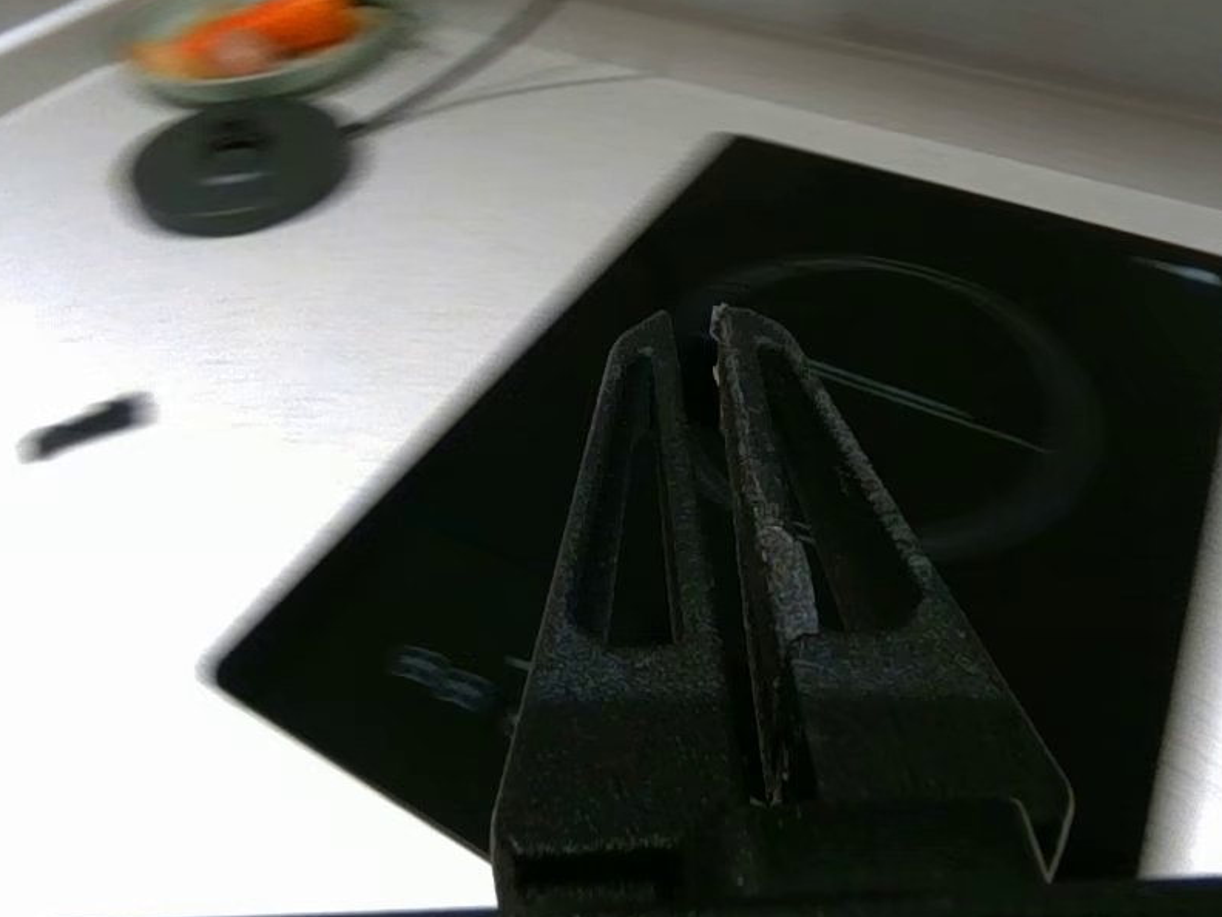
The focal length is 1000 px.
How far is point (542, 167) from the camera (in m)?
0.597
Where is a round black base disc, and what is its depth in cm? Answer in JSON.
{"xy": [246, 164], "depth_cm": 58.8}
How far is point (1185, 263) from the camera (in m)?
0.494
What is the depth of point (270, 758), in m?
0.333
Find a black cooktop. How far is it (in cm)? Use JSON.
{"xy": [1014, 331], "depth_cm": 46.3}
